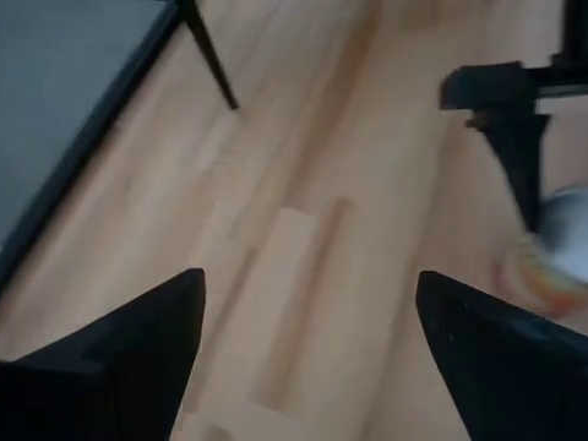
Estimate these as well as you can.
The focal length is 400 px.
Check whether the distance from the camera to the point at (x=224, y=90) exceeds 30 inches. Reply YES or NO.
NO.
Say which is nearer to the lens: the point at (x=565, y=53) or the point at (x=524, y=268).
The point at (x=565, y=53).
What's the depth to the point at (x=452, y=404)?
12 inches.
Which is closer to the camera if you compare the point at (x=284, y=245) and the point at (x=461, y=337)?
The point at (x=461, y=337).
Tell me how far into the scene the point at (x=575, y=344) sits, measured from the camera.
3 inches.
